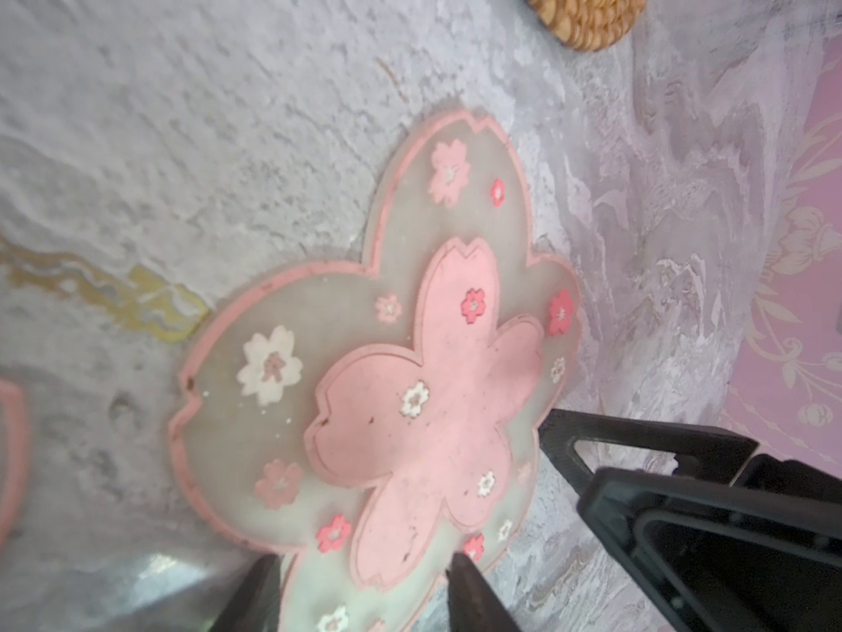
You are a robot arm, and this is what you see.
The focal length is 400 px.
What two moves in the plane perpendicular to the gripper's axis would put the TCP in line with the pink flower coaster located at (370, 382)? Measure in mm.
right: 3, up: 34
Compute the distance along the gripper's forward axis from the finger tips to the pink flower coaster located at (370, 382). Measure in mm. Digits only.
26
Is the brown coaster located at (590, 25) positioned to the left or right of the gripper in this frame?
right
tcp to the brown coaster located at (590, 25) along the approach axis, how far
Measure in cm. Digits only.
8.3
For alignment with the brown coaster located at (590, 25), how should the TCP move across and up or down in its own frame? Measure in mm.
right: 69, up: 115
